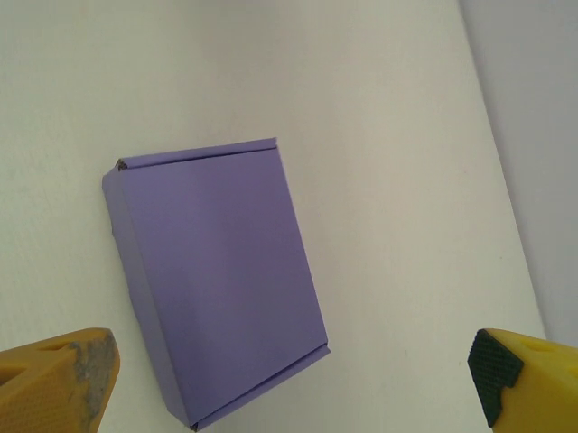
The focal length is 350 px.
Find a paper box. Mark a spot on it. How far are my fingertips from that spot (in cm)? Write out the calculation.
Where the fingertips would meet: at (294, 349), depth ≈ 9.4 cm
Paper box: at (217, 280), depth ≈ 20.0 cm
Ahead = object depth − fingertip depth = 20.0 − 9.4 = 10.6 cm
Right of the fingertips ≈ -4.3 cm
Down from the fingertips ≈ 0.1 cm
Straight-line distance = √(ahead² + right² + down²) = √(10.6² + (-4.3)² + 0.1²) = 11.4 cm
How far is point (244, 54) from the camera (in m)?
0.282
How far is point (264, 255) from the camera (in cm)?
22.1
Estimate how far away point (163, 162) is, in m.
0.194
